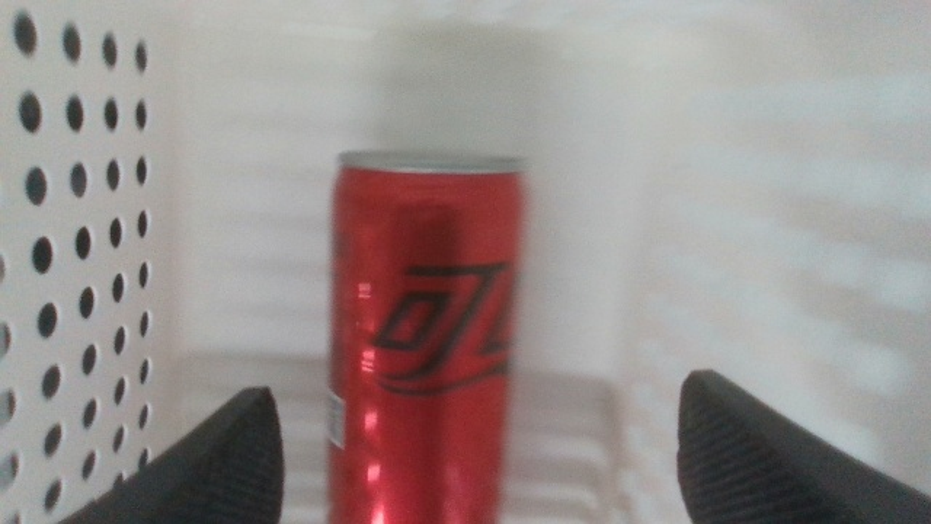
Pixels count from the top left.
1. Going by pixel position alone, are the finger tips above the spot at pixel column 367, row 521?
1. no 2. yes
2
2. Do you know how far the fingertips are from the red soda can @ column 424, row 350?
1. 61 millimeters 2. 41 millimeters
1
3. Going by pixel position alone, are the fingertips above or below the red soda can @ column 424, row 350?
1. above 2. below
2
